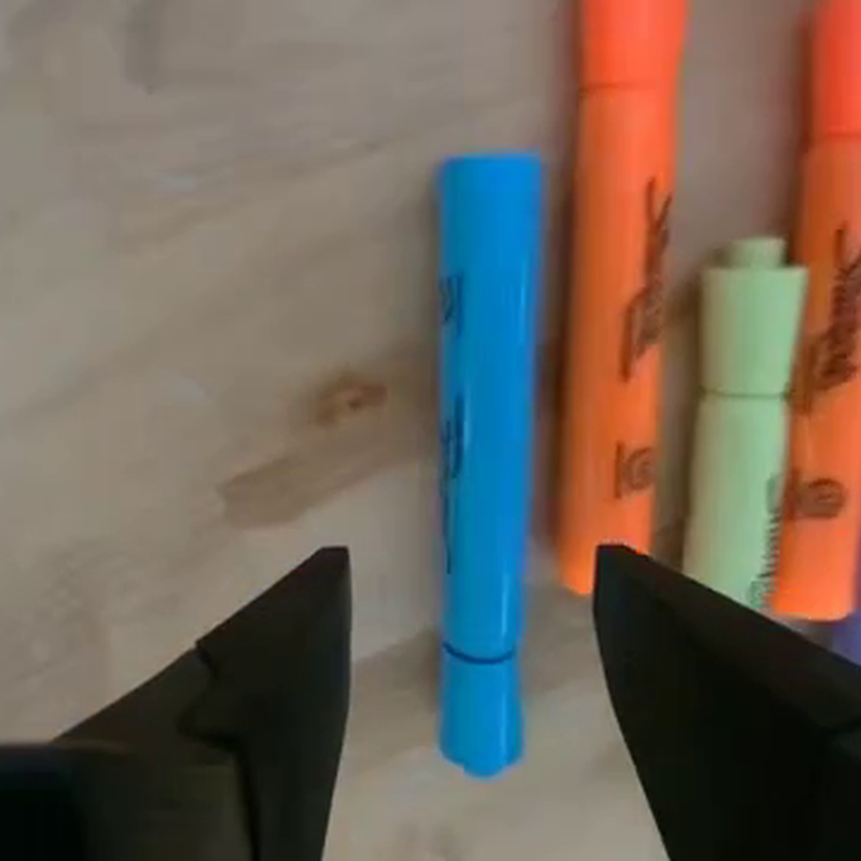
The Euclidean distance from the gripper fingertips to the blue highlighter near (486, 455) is 41 millimeters.
